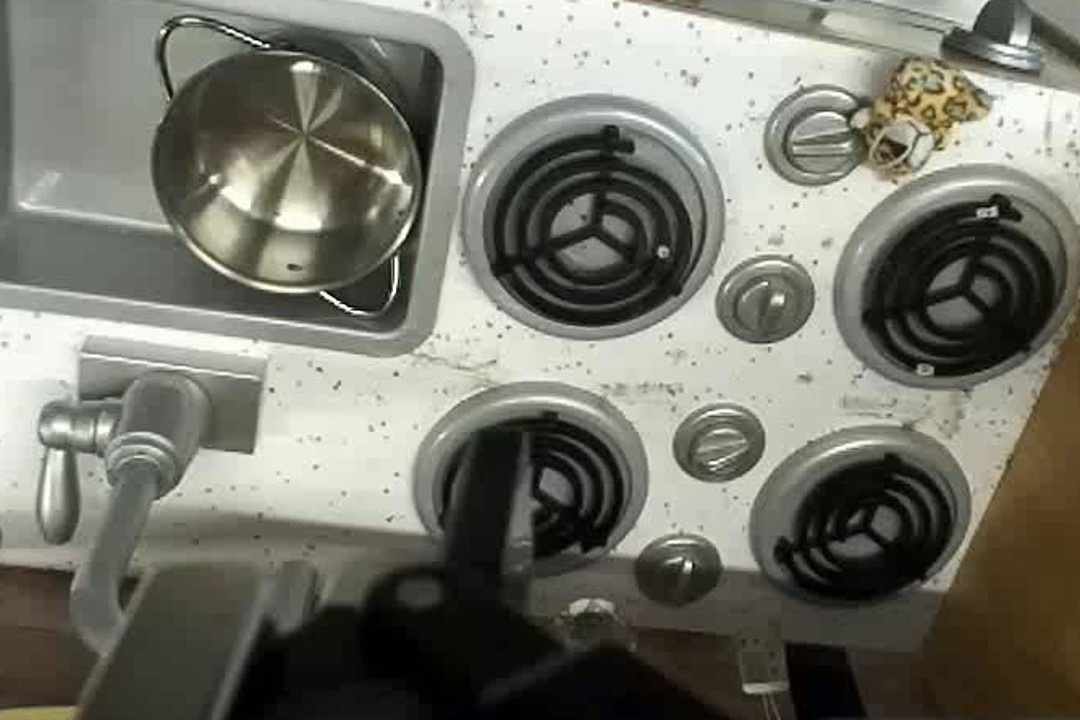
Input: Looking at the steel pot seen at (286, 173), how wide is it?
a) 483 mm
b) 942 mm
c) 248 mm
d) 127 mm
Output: d)
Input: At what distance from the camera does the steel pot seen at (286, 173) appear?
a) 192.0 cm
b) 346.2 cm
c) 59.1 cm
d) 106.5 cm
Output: c)
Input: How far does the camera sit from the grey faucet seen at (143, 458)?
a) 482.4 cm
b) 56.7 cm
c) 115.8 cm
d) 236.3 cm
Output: b)
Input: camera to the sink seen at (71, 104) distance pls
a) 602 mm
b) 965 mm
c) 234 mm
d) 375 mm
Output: a)
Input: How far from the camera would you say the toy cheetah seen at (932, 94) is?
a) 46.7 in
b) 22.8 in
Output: b)
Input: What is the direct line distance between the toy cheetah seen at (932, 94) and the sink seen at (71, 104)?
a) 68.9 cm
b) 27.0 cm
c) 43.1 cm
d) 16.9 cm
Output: c)
